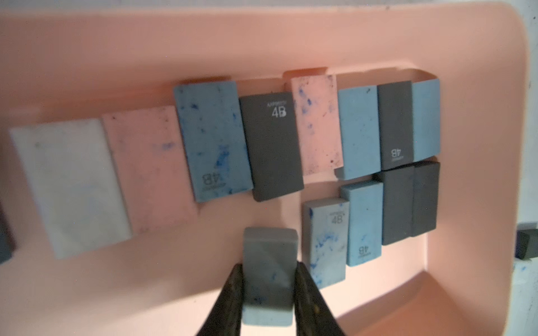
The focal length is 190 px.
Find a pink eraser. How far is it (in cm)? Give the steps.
Pixel: (143, 132)
Endpoints: (137, 110), (164, 226)
Apparent size = sqrt((164 - 137)**2 + (226 - 110)**2) = 119 px
Actual size ~ 4.4 cm
Depth = focal length * actual size / apparent size = 190 * 4.4 / 119 = 7.0 cm
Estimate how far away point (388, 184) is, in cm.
11.2
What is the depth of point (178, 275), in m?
0.090
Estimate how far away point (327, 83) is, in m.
0.092
